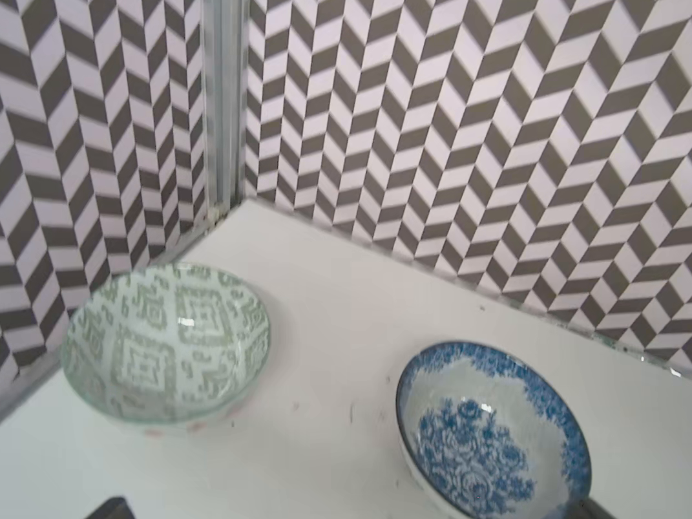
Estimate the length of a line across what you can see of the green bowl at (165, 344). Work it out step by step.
Actual size: about 12.6 cm
Edges: (150, 266), (180, 423)
Size in the image = sqrt((180 - 150)^2 + (423 - 266)^2) = 160 px
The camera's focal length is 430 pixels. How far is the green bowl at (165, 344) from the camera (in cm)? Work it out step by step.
Depth = focal length * actual size / size in the image = 430 * 12.6 / 160 = 33.9 cm
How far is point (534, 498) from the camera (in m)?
0.292
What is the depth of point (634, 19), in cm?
33.1
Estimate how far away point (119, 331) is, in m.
0.336
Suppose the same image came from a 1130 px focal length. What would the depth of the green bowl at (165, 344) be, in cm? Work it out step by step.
Depth = focal length * actual size / size in the image = 1130 * 12.6 / 160 = 89.0 cm
